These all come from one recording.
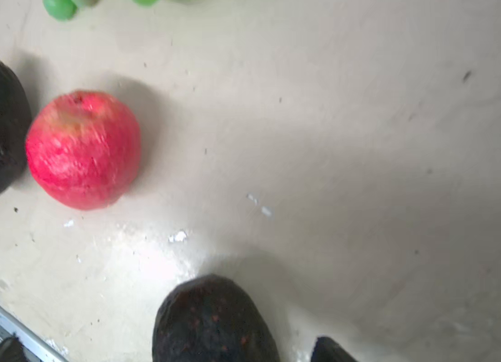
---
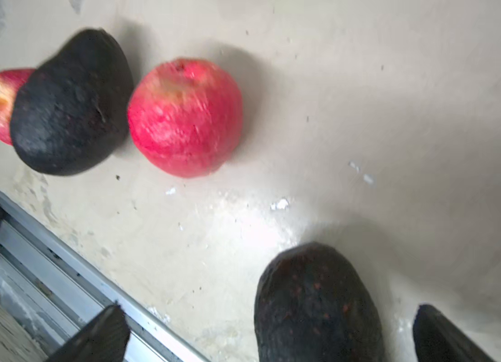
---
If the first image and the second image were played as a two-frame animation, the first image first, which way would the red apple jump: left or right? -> Right
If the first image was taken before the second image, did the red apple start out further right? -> No
